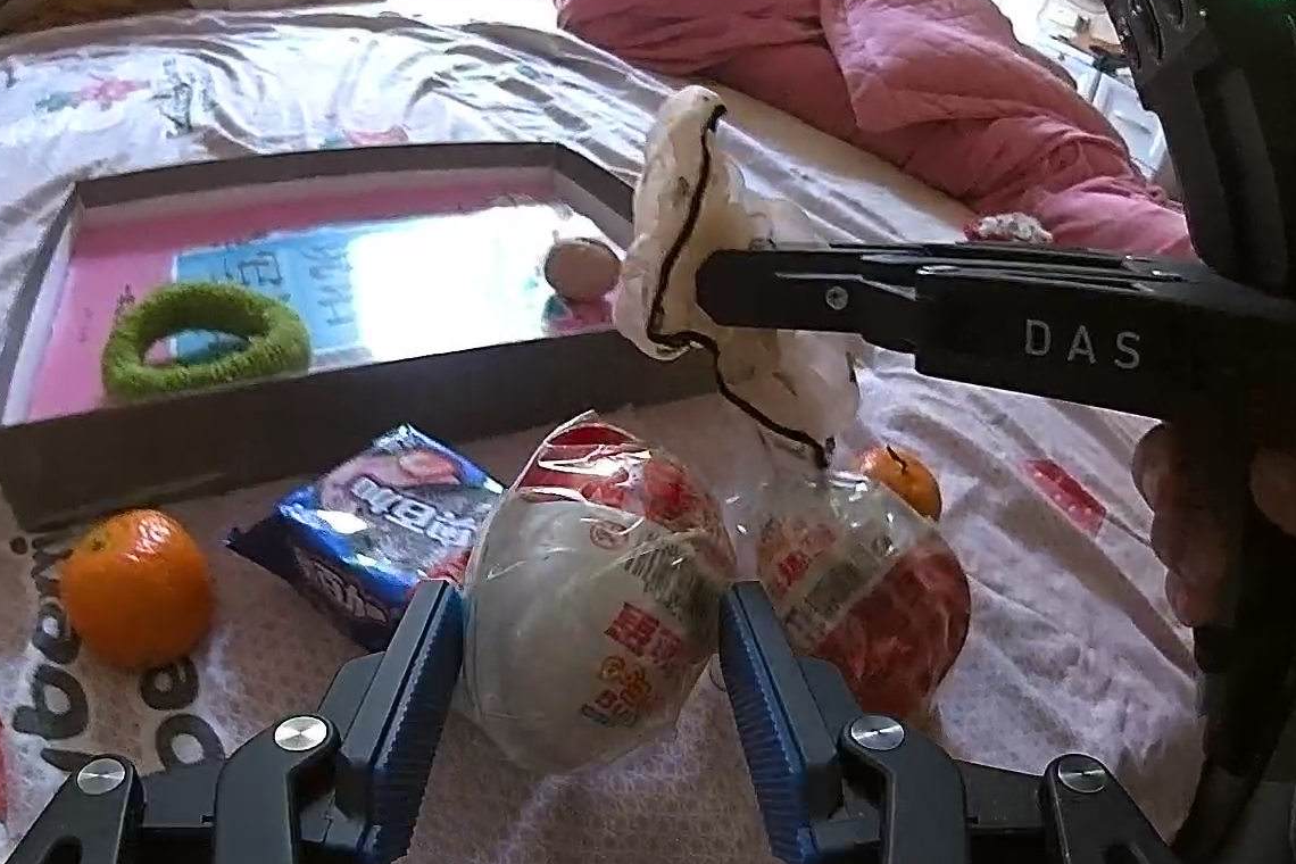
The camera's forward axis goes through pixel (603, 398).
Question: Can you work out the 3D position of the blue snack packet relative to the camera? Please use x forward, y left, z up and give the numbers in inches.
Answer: (6.5, 1.9, -1.0)

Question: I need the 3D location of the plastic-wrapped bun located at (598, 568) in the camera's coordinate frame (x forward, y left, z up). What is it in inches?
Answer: (4.5, 0.0, -1.0)

